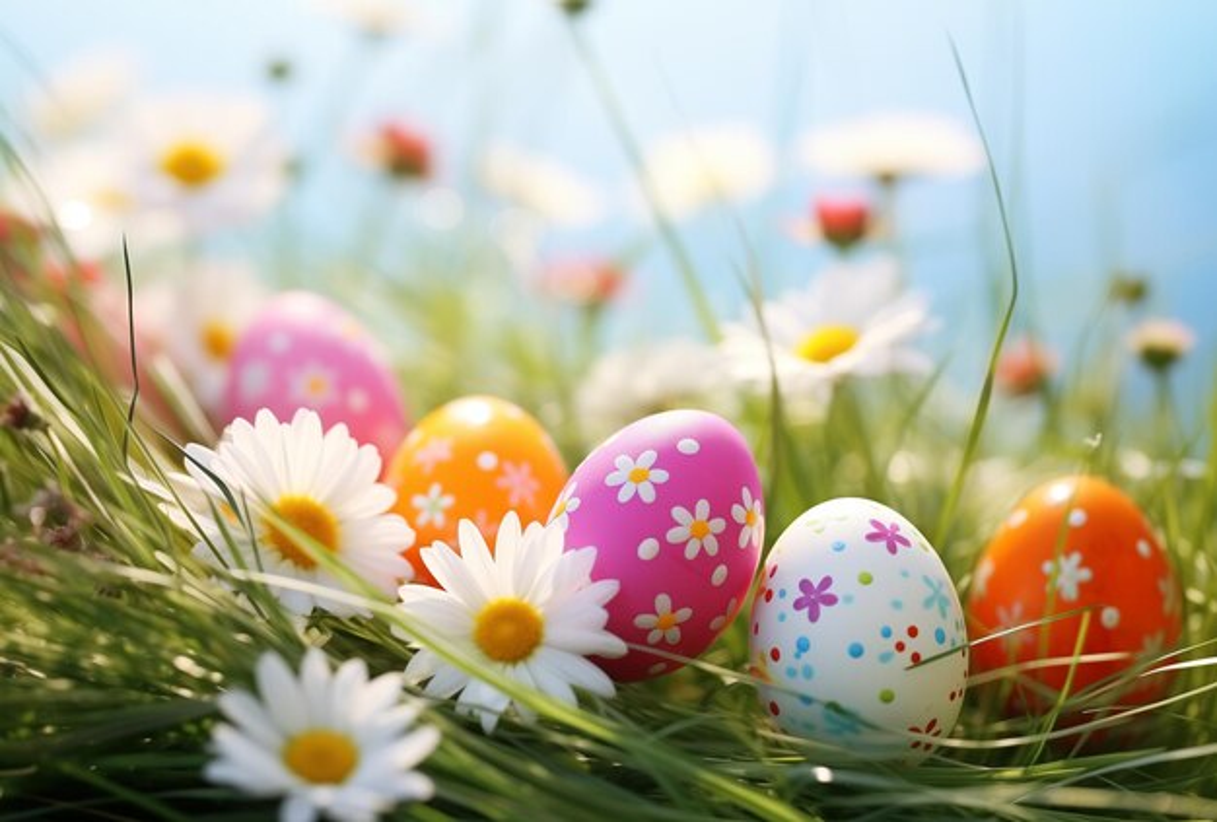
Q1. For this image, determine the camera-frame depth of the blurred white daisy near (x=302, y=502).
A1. I'd estimate 45.7 centimeters.

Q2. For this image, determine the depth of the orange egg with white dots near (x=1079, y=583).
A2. I'd estimate 50.0 centimeters.

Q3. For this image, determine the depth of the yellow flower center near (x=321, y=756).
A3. I'd estimate 38.3 centimeters.

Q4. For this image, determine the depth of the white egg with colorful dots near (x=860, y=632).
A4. I'd estimate 45.4 centimeters.

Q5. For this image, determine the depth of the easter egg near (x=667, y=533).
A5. I'd estimate 45.8 centimeters.

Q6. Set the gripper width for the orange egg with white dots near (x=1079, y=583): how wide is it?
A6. Something like 4.8 centimeters.

